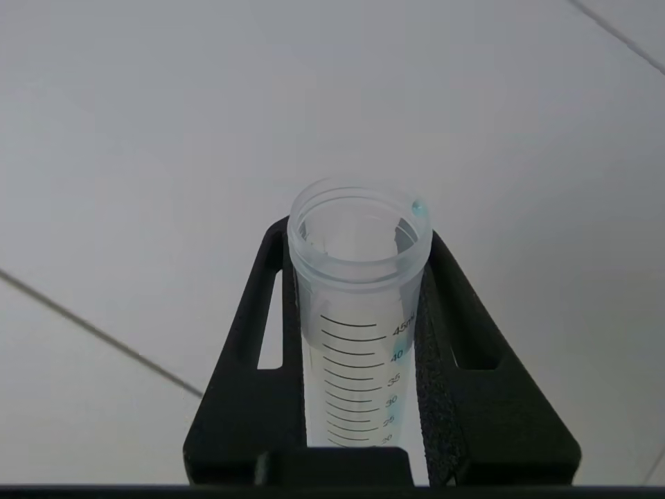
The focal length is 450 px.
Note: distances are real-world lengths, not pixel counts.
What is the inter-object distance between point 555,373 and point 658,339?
94mm

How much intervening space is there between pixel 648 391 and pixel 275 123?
36.8 cm

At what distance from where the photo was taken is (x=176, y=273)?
319mm

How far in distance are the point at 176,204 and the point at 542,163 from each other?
28.2 cm

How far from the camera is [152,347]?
319 mm

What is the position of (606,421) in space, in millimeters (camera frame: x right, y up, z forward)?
(219, -137, 367)

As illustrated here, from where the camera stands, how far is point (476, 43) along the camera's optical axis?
0.345 meters

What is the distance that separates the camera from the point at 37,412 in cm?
30.9

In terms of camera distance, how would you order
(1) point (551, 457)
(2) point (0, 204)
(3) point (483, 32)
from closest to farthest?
(1) point (551, 457)
(2) point (0, 204)
(3) point (483, 32)

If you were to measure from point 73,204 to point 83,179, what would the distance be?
0.019 meters

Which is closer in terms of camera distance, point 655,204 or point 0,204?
point 0,204

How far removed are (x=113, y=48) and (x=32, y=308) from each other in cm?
19.4

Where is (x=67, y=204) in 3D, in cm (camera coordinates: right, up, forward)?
(-18.9, 3.2, 30.7)

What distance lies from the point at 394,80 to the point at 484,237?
0.139 metres

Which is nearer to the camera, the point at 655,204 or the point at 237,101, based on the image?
the point at 237,101

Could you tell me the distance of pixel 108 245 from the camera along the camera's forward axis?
1.023 feet

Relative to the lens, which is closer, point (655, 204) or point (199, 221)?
point (199, 221)

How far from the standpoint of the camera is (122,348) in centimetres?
31.6

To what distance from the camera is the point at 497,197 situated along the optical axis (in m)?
0.352

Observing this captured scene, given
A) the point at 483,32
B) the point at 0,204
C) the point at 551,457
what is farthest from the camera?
the point at 483,32

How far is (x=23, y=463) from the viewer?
1.014 ft

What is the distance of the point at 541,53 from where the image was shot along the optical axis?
351 millimetres

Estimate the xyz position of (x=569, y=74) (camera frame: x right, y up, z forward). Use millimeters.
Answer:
(185, 137, 355)
